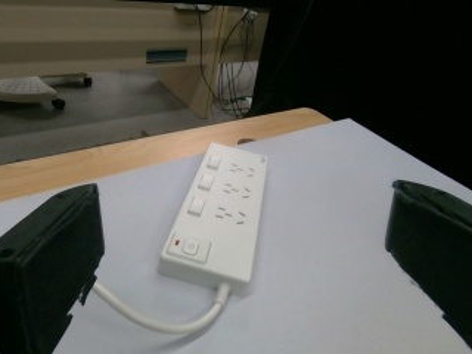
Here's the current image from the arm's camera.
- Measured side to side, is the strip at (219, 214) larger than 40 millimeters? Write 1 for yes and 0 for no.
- 1
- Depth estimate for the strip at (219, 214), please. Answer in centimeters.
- 34.5 centimeters
